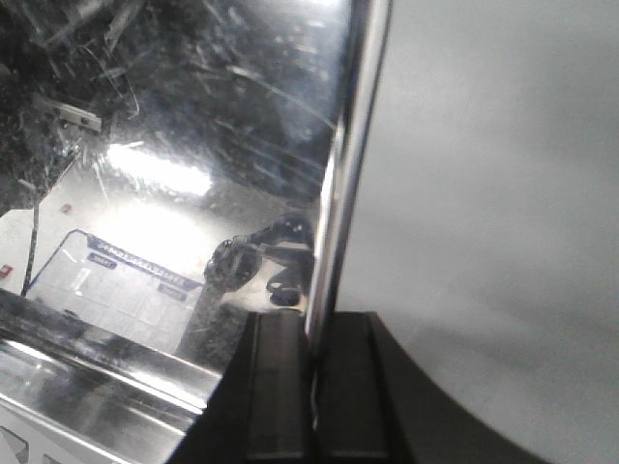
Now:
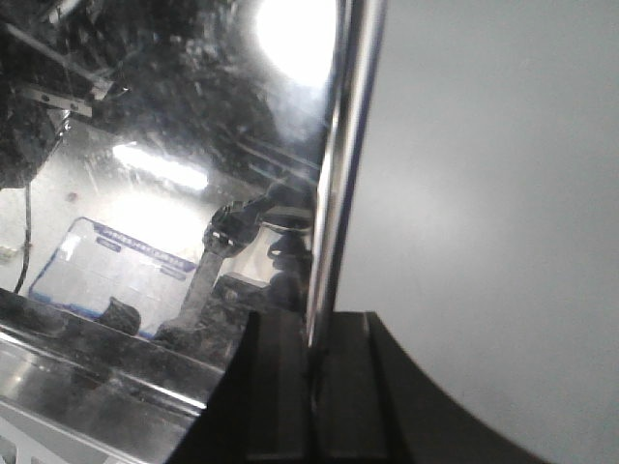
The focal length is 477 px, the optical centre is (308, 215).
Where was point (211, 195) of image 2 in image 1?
[214, 198]
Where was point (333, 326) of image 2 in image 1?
on the gripper
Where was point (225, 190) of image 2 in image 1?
[230, 192]
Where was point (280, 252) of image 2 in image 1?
moved
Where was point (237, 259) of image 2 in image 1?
moved
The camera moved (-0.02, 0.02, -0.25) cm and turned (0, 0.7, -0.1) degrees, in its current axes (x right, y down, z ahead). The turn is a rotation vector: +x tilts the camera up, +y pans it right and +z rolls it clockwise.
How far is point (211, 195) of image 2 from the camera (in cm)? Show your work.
Match in image 1: (214, 198)
Lens distortion: small
Corrected for the turn = (214, 198) rotated by (0, -0.7, 0.1) degrees = (208, 198)
Disparity in x = 208 - 211 = -3 px, too small to triangulate
Estimated depth: about 22.9 cm
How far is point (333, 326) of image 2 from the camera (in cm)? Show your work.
Match in image 1: it moves with the camera, so can't triangulate
Estimated depth: about 10.8 cm
